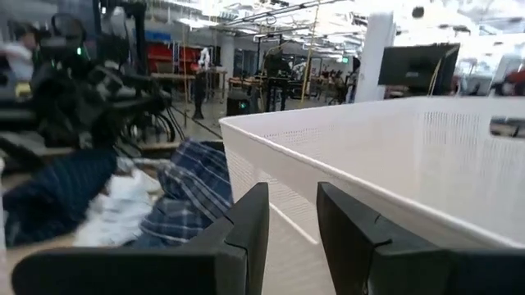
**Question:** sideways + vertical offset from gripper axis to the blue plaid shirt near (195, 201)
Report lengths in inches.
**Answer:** left 4 inches, down 5 inches

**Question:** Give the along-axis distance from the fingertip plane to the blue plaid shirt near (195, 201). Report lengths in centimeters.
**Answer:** 20 centimeters

